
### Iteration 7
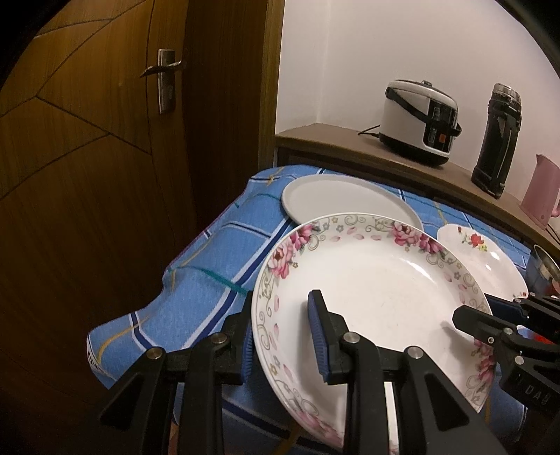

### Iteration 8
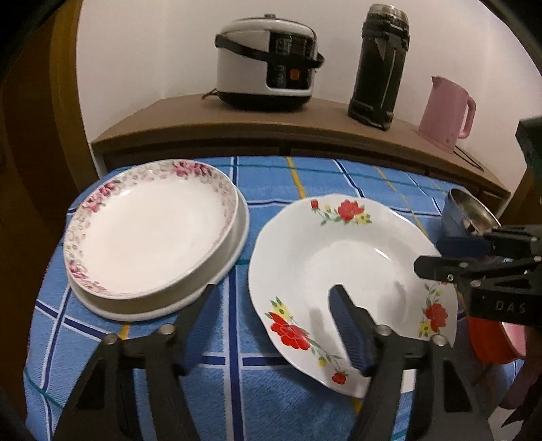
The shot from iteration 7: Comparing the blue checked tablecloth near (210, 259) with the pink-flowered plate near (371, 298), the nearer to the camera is the pink-flowered plate.
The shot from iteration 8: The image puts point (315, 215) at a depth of 7.0 inches.

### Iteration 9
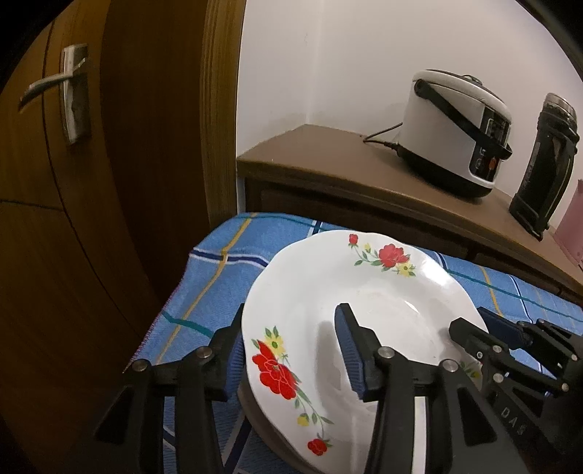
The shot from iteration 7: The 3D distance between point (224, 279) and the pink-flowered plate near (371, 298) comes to 4.3 inches.
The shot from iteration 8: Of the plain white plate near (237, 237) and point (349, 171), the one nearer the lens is the plain white plate near (237, 237).

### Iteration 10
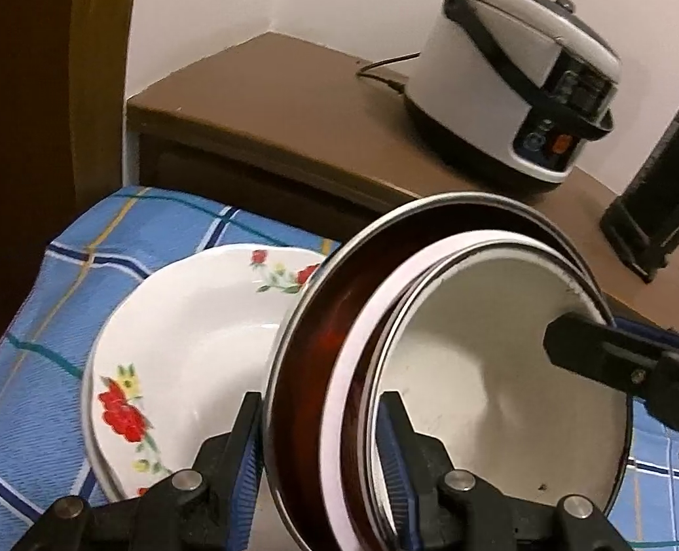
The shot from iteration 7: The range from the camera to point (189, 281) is 6.3 inches.
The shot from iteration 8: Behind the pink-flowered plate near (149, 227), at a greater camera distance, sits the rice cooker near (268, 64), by 3.5 inches.
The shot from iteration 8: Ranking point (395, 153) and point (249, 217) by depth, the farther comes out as point (395, 153).
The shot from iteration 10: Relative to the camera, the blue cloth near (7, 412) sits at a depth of 5.6 inches.
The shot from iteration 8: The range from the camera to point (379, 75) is 11.5 inches.
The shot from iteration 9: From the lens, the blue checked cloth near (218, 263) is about 8.0 inches away.
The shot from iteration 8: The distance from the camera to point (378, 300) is 5.7 inches.
